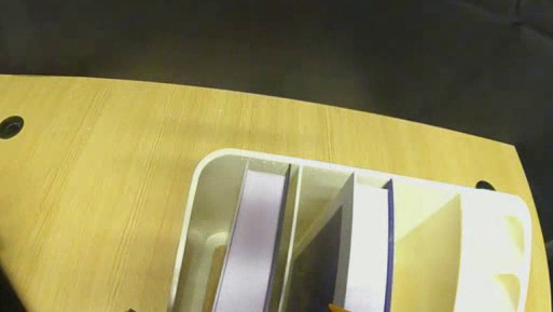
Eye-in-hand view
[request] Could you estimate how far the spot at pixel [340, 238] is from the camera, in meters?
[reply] The camera is separated from the spot at pixel [340, 238] by 0.228 meters.
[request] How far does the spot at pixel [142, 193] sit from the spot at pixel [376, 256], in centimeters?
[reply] The actual distance between the spot at pixel [376, 256] and the spot at pixel [142, 193] is close to 34.9 centimeters.
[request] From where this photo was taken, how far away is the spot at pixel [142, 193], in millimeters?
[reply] In camera coordinates, the spot at pixel [142, 193] has a depth of 446 millimeters.
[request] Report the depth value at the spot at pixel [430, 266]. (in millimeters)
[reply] Relative to the camera, the spot at pixel [430, 266] sits at a depth of 322 millimeters.
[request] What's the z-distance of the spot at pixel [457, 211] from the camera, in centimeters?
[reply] The camera sees the spot at pixel [457, 211] at a depth of 30.0 centimeters.
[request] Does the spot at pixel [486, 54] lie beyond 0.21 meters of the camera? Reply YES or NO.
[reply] YES
